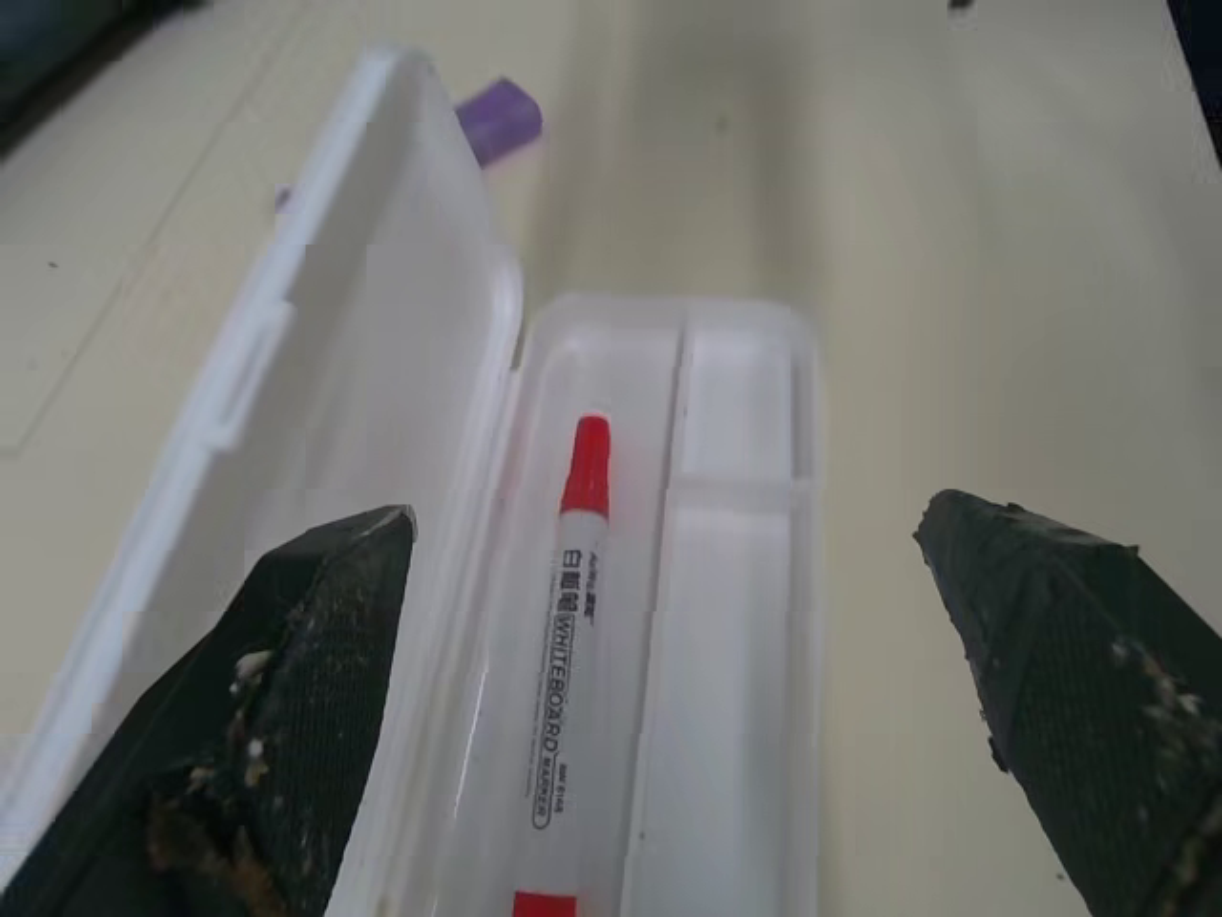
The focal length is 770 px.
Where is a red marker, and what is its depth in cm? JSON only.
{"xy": [548, 851], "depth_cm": 17.4}
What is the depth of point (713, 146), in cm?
29.7
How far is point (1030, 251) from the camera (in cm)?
25.5
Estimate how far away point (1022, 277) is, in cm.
25.0
